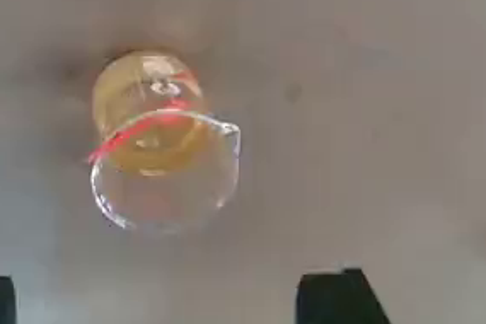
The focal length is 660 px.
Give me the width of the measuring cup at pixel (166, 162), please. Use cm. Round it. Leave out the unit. 7
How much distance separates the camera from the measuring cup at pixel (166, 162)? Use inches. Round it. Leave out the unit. 16
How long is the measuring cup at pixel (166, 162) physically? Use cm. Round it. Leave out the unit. 11
